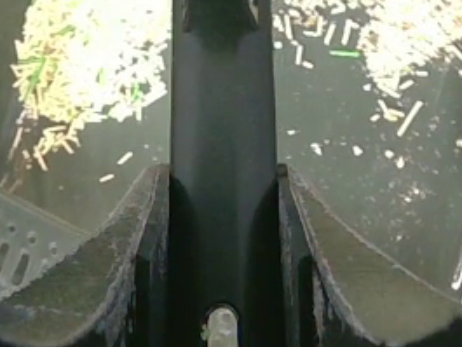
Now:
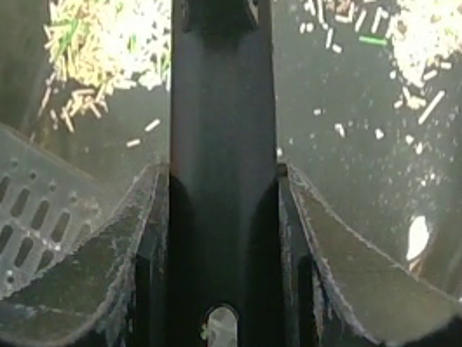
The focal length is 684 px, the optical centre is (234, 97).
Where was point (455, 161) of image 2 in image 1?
[440, 173]
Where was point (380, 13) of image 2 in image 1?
[350, 24]
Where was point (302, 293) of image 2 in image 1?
on the gripper
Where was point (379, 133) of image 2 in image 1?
[357, 150]
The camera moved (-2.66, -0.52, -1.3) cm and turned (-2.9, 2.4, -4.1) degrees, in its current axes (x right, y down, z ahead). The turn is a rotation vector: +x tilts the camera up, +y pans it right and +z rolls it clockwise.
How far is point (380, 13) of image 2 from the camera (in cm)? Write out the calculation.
In image 1: (350, 24)
Lens distortion: small
With the camera's turn undone = (350, 24) rotated by (2.9, -2.4, 4.1) degrees = (328, -3)
Parallax in x = 328 − 380 = -52 px
Pixels from centre = 328 − 234 = 94 px
Depth = (focal length × move right − pixels from centre × move ahead) / parallax = (684 × (-2.66) − 94 × (-1.3)) / (-52) = (-1819.44 − (-122.2)) / (-52) = -1697.24 / (-52) = 32.6 cm
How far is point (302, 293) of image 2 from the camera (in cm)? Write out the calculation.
In image 1: it moves with the camera, so can't triangulate
Estimated depth ≈ 9.4 cm
